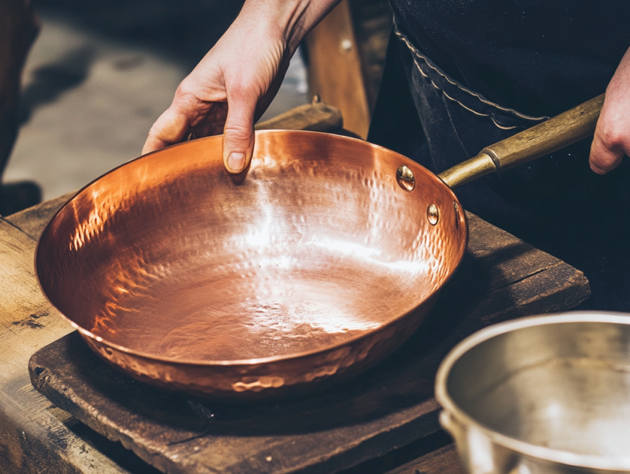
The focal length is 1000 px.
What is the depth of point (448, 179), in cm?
67.2
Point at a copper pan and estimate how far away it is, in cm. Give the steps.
Location: (264, 255)
Opposite edges: (53, 304), (591, 131)
Size in the image = sqrt((591 - 53)**2 + (304 - 131)**2) = 565 px
True size ~ 40.2 cm
Distance = focal length * true size / size in the image = 1000 * 40.2 / 565 = 71.2 cm
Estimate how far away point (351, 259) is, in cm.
74.6
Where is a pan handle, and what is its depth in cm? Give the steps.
Location: (528, 144)
Opposite edges: (444, 182), (603, 104)
Size in the image = sqrt((603 - 444)**2 + (182 - 104)**2) = 177 px
True size ~ 11.8 cm
Distance = focal length * true size / size in the image = 1000 * 11.8 / 177 = 66.7 cm
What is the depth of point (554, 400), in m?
0.500
